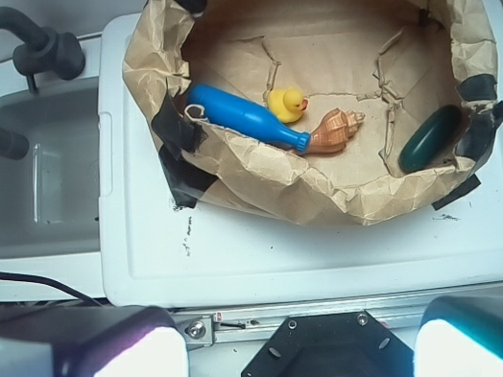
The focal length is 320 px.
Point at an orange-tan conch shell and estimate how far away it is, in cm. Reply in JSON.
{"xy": [336, 130], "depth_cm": 27.8}
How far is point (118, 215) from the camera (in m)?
0.297
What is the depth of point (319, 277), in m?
0.286
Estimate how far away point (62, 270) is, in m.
0.299
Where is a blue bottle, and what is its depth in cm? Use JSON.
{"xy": [243, 119], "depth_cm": 27.4}
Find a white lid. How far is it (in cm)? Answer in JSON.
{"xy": [314, 248], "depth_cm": 28.9}
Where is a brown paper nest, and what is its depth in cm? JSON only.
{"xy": [314, 185], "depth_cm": 18.9}
